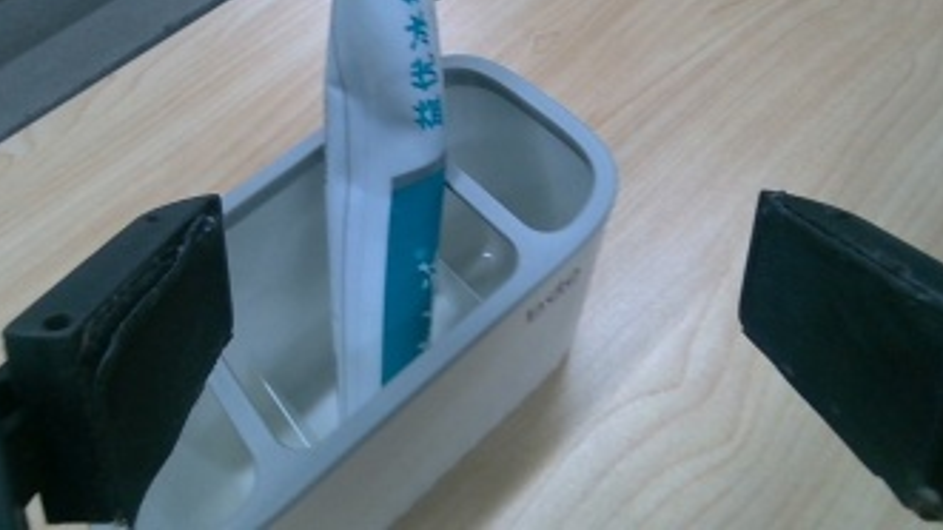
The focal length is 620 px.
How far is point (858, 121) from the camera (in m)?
0.293
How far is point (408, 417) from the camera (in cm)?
14.3
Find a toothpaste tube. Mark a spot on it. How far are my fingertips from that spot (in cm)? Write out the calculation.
Where the fingertips would meet: at (474, 229), depth ~ 11.4 cm
Toothpaste tube: at (388, 132), depth ~ 15.5 cm
Ahead = object depth - fingertip depth = 15.5 - 11.4 = 4.1 cm
Right of the fingertips ~ -1.8 cm
Down from the fingertips ~ -2.1 cm
Distance = sqrt(ahead**2 + right**2 + down**2) = sqrt(4.1**2 + (-1.8)**2 + (-2.1)**2) = 4.9 cm
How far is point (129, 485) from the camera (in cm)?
6.7
